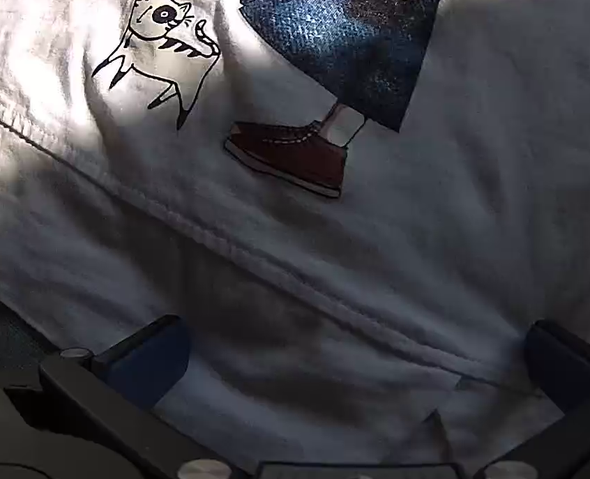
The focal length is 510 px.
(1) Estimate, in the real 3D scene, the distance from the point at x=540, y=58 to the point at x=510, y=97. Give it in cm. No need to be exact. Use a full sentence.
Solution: The point at x=540, y=58 and the point at x=510, y=97 are 2 centimetres apart.
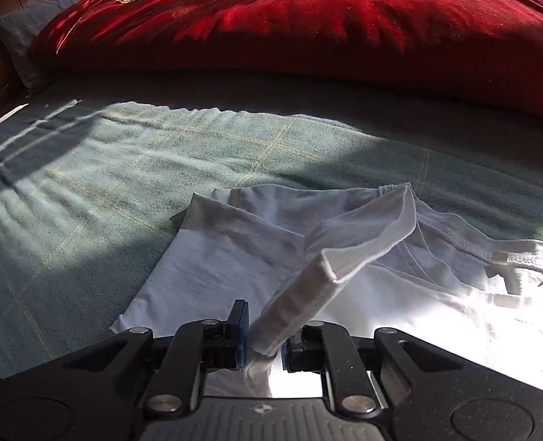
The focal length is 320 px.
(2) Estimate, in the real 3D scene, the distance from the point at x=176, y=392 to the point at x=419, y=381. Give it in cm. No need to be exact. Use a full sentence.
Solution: The point at x=176, y=392 and the point at x=419, y=381 are 5 centimetres apart.
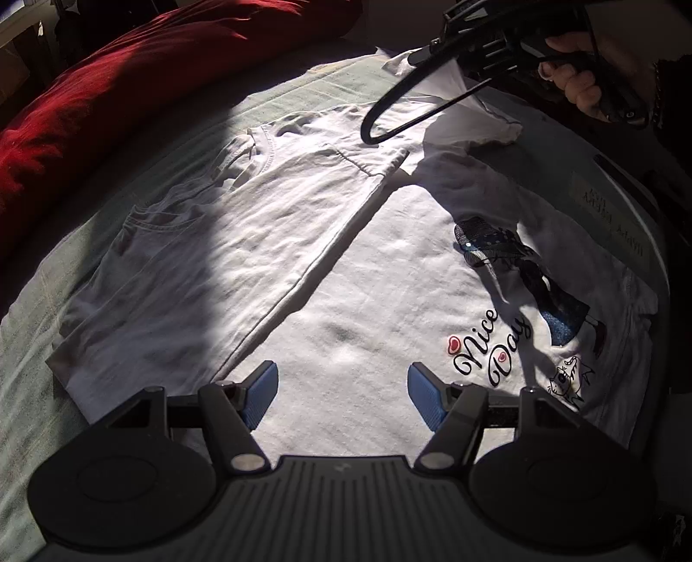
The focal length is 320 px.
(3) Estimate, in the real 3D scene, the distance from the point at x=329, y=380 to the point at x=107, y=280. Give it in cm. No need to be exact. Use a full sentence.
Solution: The point at x=329, y=380 and the point at x=107, y=280 are 24 centimetres apart.
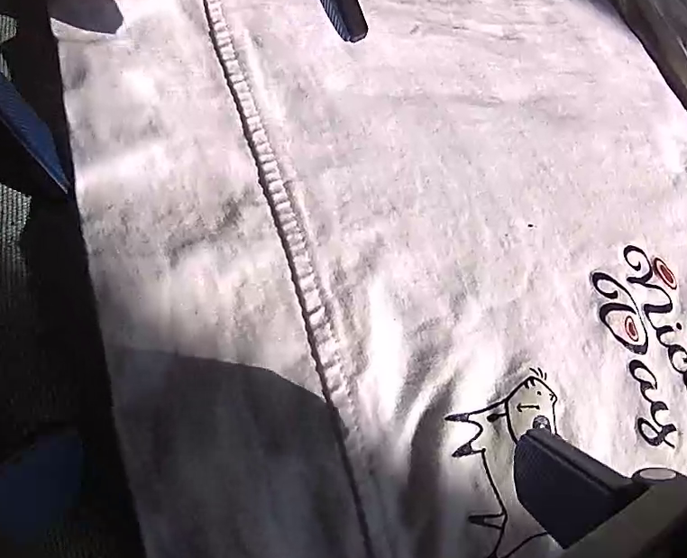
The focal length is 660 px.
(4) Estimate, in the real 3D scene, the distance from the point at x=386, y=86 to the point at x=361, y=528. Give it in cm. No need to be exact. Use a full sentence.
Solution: The point at x=386, y=86 and the point at x=361, y=528 are 15 centimetres apart.
